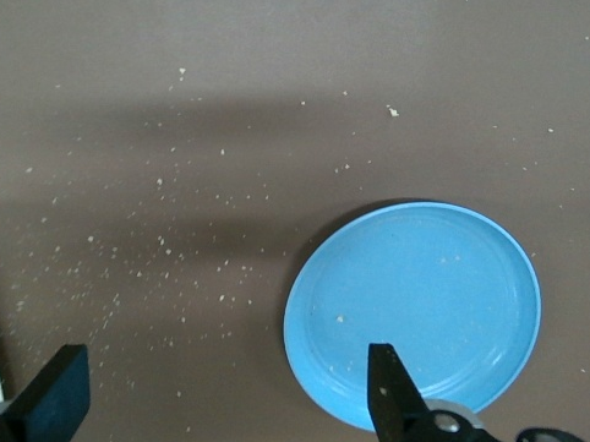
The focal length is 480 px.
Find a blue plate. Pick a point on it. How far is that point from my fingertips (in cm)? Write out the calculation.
Where the fingertips would meet: pixel (230, 353), depth ≈ 16.4 cm
Blue plate: pixel (425, 278), depth ≈ 37.2 cm
Ahead = object depth - fingertip depth = 37.2 - 16.4 = 20.8 cm
Right of the fingertips ≈ 14.0 cm
Down from the fingertips ≈ 2.0 cm
Distance = √(ahead² + right² + down²) = √(20.8² + 14.0² + 2.0²) = 25.2 cm
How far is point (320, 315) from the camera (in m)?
0.375
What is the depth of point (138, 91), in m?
0.338
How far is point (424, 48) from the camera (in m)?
0.339
